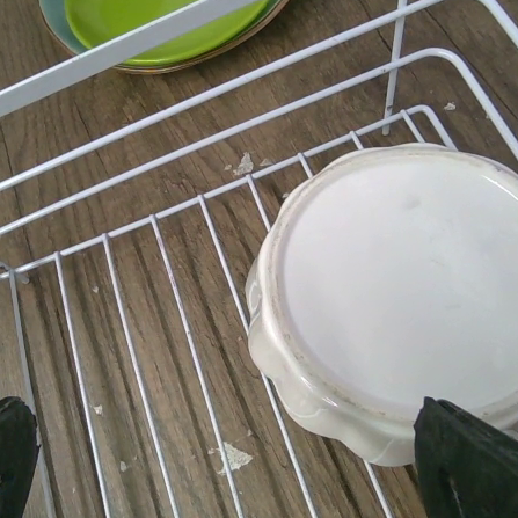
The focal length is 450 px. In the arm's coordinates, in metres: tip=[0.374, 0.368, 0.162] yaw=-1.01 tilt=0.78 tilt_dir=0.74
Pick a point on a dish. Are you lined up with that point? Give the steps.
Dish: at (414, 275)
Where the gripper would land if lowered straight down: (273, 421)
Error right in the picture ≈ 0.060 m
Error up in the picture ≈ 0.054 m
Picture right, in the arm's axes = (cos(yaw), sin(yaw)) = (cos(-1.01), sin(-1.01)) = (0.532, -0.847)
Picture up, in the arm's axes = (-sin(yaw), cos(yaw)) = (0.847, 0.532)
Move = error right · picture right + error up · picture up = 0.060 · (0.532, -0.847) + 0.054 · (0.847, 0.532) = (0.078, -0.022) m
Goal = tip + move = (0.374, 0.368) + (0.078, -0.022) = (0.452, 0.346) m
Length of the move = √(0.078² + (-0.022)²) = 0.081 m
Lined up (within 0.02 m)? 0.081 ≥ 0.02, so no
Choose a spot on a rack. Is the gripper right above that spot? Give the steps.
Rack: at (192, 204)
Where the gripper would land if lowered straight down: (273, 421)
Error right in the picture ≈ -0.042 m
Error up in the picture ≈ 0.118 m
Picture right, in the arm's axes = (cos(yaw), sin(yaw)) = (cos(-1.01), sin(-1.01)) = (0.532, -0.847)
Picture up, in the arm's axes = (-sin(yaw), cos(yaw)) = (0.847, 0.532)
Move = error right · picture right + error up · picture up = -0.042 · (0.532, -0.847) + 0.118 · (0.847, 0.532) = (0.078, 0.098) m
Goal = tip + move = (0.374, 0.368) + (0.078, 0.098) = (0.452, 0.466) m
Length of the move = √(0.078² + 0.098²) = 0.125 m
Lined up (within 0.02 m)? 0.125 ≥ 0.02, so no
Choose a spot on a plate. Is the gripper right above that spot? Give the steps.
Plate: at (100, 13)
Where the gripper would land if lowered straight down: (273, 421)
Error right in the picture ≈ -0.112 m
Error up in the picture ≈ 0.271 m
Picture right, in the arm's axes = (cos(yaw), sin(yaw)) = (cos(-1.01), sin(-1.01)) = (0.532, -0.847)
Picture up, in the arm's axes = (-sin(yaw), cos(yaw)) = (0.847, 0.532)
Move = error right · picture right + error up · picture up = -0.112 · (0.532, -0.847) + 0.271 · (0.847, 0.532) = (0.170, 0.239) m
Goal = tip + move = (0.374, 0.368) + (0.170, 0.239) = (0.544, 0.607) m
Length of the move = √(0.170² + 0.239²) = 0.293 m
Lined up (within 0.02 m)? 0.293 ≥ 0.02, so no
